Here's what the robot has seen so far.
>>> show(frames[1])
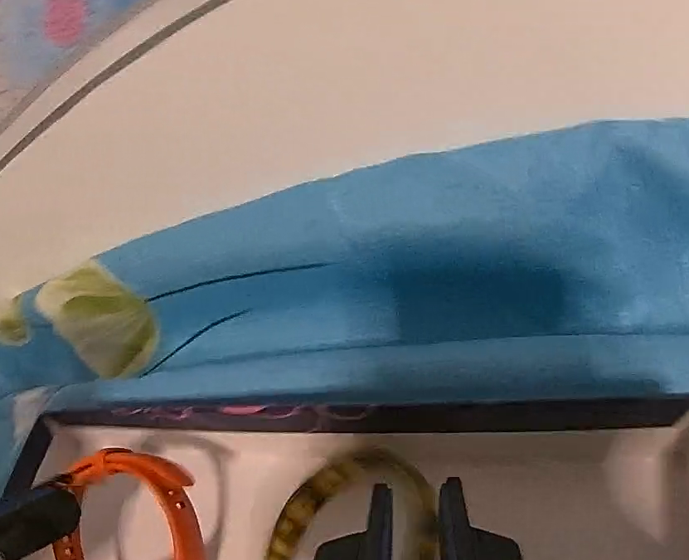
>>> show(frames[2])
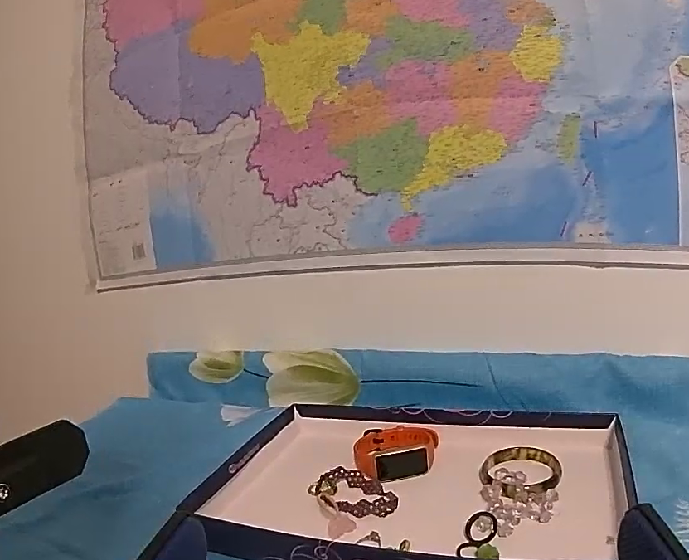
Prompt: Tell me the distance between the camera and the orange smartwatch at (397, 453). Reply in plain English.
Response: Looks like 36.6 centimetres.

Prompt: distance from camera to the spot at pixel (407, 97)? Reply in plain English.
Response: 49.7 centimetres, roughly.

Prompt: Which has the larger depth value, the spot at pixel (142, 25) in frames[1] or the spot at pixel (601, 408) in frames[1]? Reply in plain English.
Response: The spot at pixel (142, 25) in frames[1] is further.

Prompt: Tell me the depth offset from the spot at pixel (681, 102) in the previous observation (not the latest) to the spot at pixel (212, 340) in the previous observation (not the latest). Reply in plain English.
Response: It's 13.0 centimetres deeper.

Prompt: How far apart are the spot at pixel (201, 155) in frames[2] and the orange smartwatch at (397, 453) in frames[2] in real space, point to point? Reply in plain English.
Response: Approximately 44.0 centimetres.

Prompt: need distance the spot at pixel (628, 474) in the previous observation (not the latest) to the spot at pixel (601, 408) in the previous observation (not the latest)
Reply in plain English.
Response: Roughly 2.6 centimetres.

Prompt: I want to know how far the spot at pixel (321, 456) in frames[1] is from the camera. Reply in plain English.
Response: Roughly 15.9 centimetres.

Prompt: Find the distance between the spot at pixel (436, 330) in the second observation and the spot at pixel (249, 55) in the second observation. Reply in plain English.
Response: Roughly 39.1 centimetres.

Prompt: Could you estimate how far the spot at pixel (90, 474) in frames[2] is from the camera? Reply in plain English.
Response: Its depth is about 42.6 centimetres.

